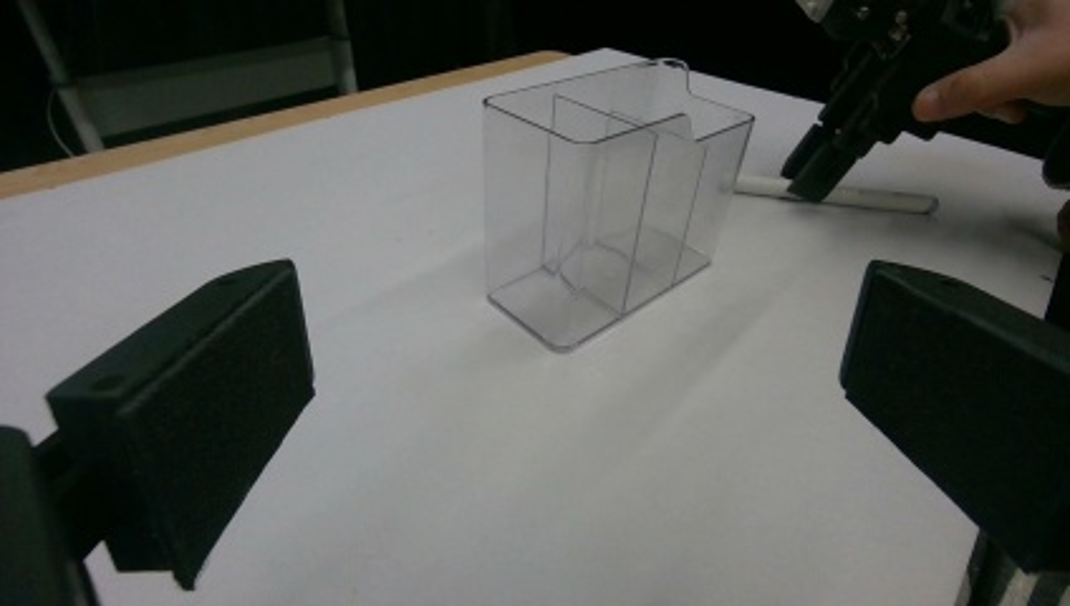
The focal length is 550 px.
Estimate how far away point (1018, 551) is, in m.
0.06
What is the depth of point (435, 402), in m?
0.23
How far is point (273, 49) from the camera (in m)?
1.66
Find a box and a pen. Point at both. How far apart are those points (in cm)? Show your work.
Box: at (606, 205), depth ~ 21.9 cm
Pen: at (869, 200), depth ~ 38.3 cm
Gap across the image ~ 20.9 cm
Depth gap = 38.3 - 21.9 = 16.4 cm
Straight-line distance = sqrt(gap across the image**2 + depth gap**2) = sqrt(20.9**2 + 16.4**2) = 26.6 cm
